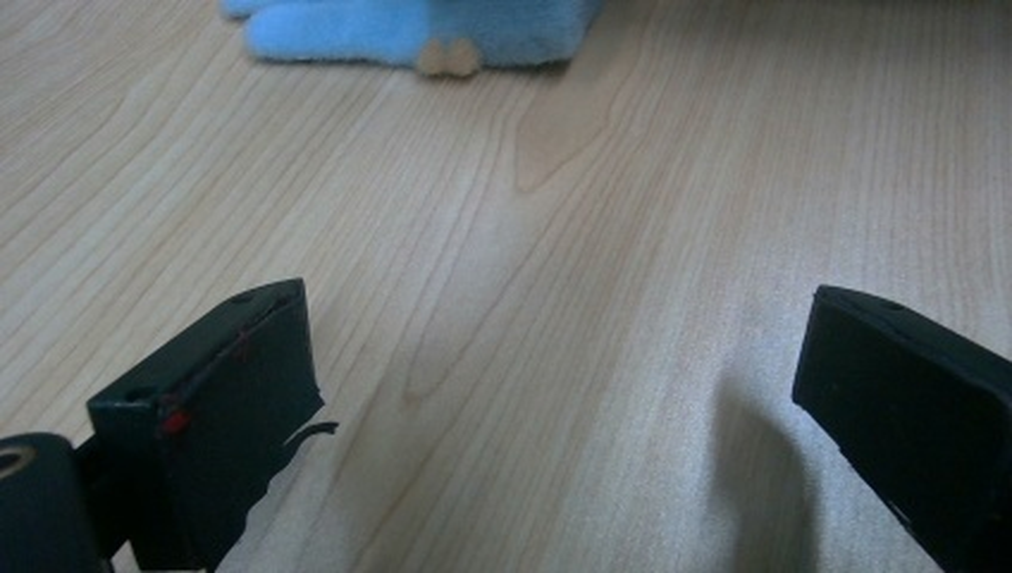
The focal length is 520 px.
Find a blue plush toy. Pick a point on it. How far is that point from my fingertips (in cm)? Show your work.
Where the fingertips would meet: pixel (552, 316), depth: about 11.2 cm
Blue plush toy: pixel (447, 37), depth: about 14.6 cm
Forward = object depth - fingertip depth = 14.6 - 11.2 = 3.4 cm
Right of the fingertips: about -2.7 cm
Down from the fingertips: about -7.7 cm
Total distance = sqrt(forward^2 + right^2 + down^2) = sqrt(3.4^2 + (-2.7)^2 + (-7.7)^2) = 8.8 cm
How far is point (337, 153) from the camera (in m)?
0.141
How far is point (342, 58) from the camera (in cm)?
15.7
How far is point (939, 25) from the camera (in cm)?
15.5
